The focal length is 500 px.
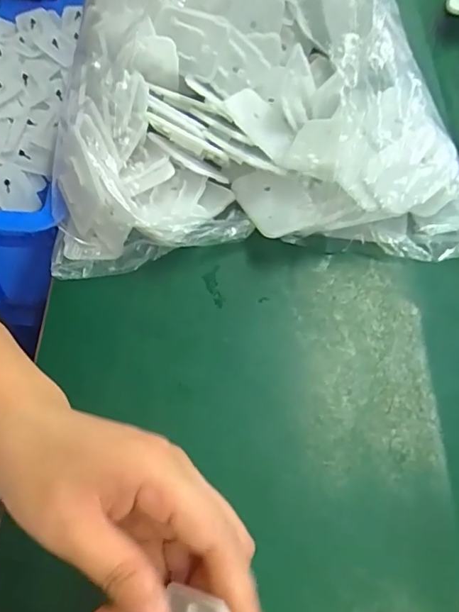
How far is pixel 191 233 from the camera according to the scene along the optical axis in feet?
1.136

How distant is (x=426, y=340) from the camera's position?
32.7 cm

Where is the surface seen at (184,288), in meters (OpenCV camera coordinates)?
(-0.032, -0.010, 0.348)

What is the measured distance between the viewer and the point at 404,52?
409 mm

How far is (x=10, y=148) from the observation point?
56.0 cm

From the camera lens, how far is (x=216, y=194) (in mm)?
377

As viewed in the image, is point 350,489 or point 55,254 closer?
point 350,489

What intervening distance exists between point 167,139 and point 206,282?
11.3 cm

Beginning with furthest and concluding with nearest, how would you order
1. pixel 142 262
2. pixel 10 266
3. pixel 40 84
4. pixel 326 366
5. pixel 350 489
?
1. pixel 40 84
2. pixel 10 266
3. pixel 142 262
4. pixel 326 366
5. pixel 350 489

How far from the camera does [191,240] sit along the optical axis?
13.80 inches

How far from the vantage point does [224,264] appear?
1.182ft

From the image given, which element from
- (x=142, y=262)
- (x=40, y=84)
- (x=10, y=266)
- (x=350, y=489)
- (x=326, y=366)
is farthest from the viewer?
(x=40, y=84)

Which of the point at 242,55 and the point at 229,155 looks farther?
the point at 242,55

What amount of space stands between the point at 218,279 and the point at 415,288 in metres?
0.128

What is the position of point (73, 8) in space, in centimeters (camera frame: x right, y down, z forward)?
(-20.7, -38.6, 68.8)

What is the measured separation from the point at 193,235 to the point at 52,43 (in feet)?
1.434

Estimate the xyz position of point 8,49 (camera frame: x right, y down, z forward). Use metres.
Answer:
(-0.271, -0.309, 0.625)

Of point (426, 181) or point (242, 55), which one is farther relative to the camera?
point (242, 55)

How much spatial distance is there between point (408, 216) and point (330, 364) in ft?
0.374

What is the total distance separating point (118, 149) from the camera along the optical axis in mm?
367

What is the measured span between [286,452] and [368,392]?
6.2 cm

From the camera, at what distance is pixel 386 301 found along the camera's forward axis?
0.341m
